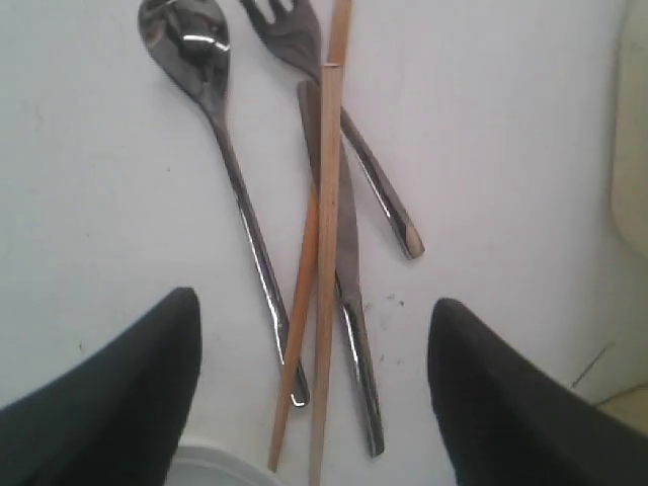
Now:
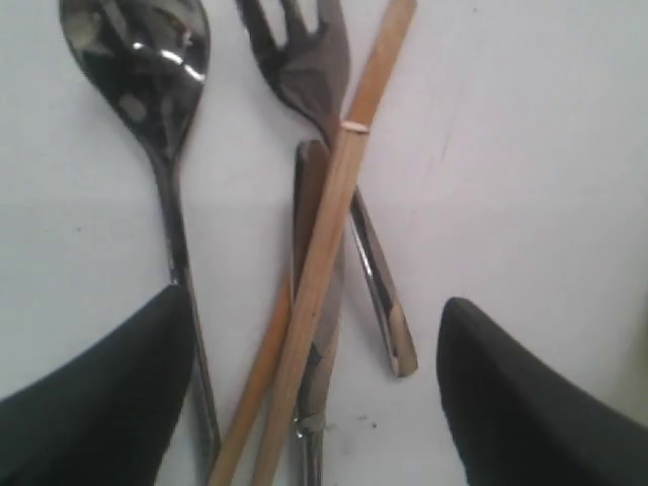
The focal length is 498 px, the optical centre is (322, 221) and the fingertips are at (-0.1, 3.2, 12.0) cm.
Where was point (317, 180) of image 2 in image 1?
[316, 109]
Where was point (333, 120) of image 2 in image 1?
[317, 65]
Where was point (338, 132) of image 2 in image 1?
[321, 71]
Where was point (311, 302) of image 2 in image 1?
[329, 194]
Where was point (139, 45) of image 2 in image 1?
[187, 36]
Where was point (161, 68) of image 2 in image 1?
[201, 48]
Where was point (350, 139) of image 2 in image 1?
[329, 72]
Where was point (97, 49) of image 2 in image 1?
[165, 43]
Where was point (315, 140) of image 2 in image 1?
[308, 81]
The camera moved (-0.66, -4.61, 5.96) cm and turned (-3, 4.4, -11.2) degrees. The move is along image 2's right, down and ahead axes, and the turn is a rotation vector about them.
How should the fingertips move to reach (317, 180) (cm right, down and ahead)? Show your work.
Match in image 1: (316, 109)
Lens distortion: small
Without the rotation = (316, 109) rotated by (3, -4.4, 11.2) degrees = (302, 78)
Parallax in y = 78 - 180 = -102 px
Pixels from centre = 78 - 221 = -143 px
Depth = (focal length · move down - pixels from centre · move ahead) / parallax = (498 · (-4.61) - (-143) · 5.96) / (-102) = (-2295.78 - (-852.28)) / (-102) = -1443.5 / (-102) = 14.2 cm
Right of the camera = (x - centre x) · depth / focal length = (317 - 322) · 14.2 / 498 = -0.1 cm
Down from the camera = (y - centre y) · depth / focal length = (180 - 221) · 14.2 / 498 = -1.2 cm
Offset = (right, down, depth) - fingertips = (-0.1, -1.2, 14.2) - (-0.1, 3.2, 12.0) = (0.0, -4.4, 2.2) cm
Is that point where the fingertips would close? no
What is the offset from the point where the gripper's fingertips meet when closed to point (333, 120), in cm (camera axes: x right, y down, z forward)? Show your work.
Match in image 1: (317, 65)
Lens distortion: small
Without the rotation = (317, 65) rotated by (3, -4.4, 11.2) degrees = (312, 34)
Parallax in y = 34 - 120 = -86 px
Pixels from centre = 34 - 221 = -187 px
Depth = (focal length · move down - pixels from centre · move ahead) / parallax = (498 · (-4.61) - (-187) · 5.96) / (-86) = (-2295.78 - (-1114.52)) / (-86) = -1181.26 / (-86) = 13.7 cm
Right of the camera = (x - centre x) · depth / focal length = (333 - 322) · 13.7 / 498 = 0.3 cm
Down from the camera = (y - centre y) · depth / focal length = (120 - 221) · 13.7 / 498 = -2.8 cm
Offset = (right, down, depth) - fingertips = (0.3, -2.8, 13.7) - (-0.1, 3.2, 12.0) = (0.4, -6.0, 1.7) cm
Is that point where the fingertips would close? no
